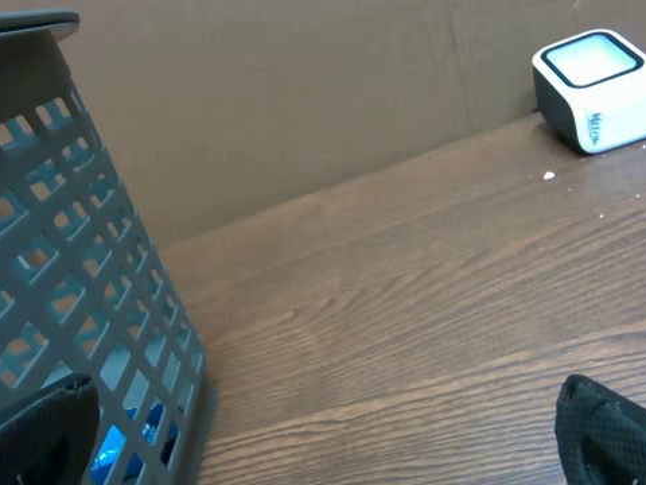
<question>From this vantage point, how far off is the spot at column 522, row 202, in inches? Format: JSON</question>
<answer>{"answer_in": 16.7}</answer>
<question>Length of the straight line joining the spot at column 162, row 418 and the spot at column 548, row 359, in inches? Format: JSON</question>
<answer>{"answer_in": 9.4}</answer>
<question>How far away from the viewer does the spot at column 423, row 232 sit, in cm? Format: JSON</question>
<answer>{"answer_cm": 44.5}</answer>
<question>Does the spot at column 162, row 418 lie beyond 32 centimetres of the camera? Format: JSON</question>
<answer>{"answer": false}</answer>
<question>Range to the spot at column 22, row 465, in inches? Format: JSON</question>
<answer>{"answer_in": 2.7}</answer>
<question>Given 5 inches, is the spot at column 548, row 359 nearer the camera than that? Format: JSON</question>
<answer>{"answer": false}</answer>
